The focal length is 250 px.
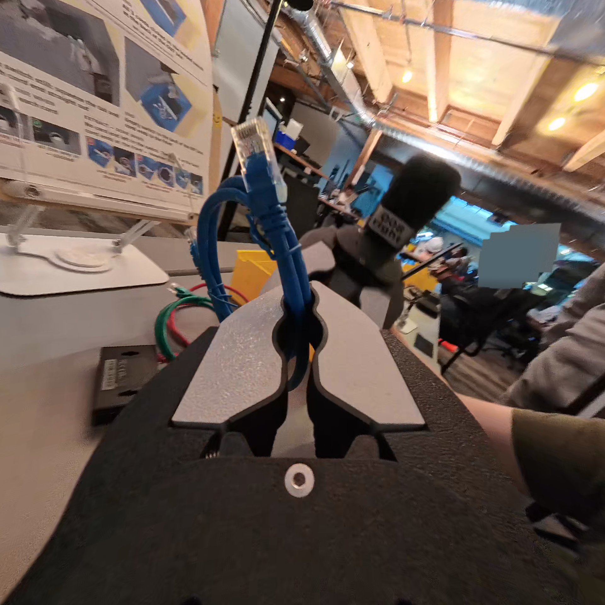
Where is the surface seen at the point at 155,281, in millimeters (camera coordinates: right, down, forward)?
(-269, -38, 465)

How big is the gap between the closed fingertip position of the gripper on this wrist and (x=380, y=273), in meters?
0.106

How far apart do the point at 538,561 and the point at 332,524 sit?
0.036 meters

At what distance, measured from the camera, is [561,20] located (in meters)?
1.724

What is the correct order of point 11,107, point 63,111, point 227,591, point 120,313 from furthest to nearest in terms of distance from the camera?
point 120,313 > point 63,111 > point 11,107 > point 227,591

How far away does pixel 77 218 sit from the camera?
1966 millimetres

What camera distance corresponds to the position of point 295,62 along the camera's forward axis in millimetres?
4978

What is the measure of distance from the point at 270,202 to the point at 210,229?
40 mm

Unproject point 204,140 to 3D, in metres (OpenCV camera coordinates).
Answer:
(-0.167, -0.275, 0.430)

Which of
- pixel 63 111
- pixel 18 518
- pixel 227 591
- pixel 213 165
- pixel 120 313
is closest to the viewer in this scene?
pixel 227 591

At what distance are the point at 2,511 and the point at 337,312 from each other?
0.870 ft

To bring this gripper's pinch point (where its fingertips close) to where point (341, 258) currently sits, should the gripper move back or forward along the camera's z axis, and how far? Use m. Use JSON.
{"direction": "forward", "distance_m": 0.082}

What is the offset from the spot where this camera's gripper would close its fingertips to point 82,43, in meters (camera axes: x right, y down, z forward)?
(-0.239, -0.274, 0.133)

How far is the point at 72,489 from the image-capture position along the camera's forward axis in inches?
7.69

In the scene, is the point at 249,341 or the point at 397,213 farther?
the point at 397,213

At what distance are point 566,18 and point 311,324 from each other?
10.051 feet

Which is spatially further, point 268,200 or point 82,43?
point 82,43

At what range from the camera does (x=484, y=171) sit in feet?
16.143

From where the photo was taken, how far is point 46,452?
0.206m

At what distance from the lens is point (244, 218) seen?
13.981 ft

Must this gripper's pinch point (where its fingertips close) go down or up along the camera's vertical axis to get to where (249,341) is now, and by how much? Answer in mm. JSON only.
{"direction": "down", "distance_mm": 22}

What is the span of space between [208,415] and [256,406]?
0.039 ft

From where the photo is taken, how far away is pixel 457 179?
18.0 cm

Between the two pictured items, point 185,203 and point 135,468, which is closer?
point 135,468

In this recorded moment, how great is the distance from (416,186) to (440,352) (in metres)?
3.347

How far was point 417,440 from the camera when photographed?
0.199ft

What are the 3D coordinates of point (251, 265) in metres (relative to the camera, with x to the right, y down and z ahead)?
(-0.100, -0.072, 0.494)
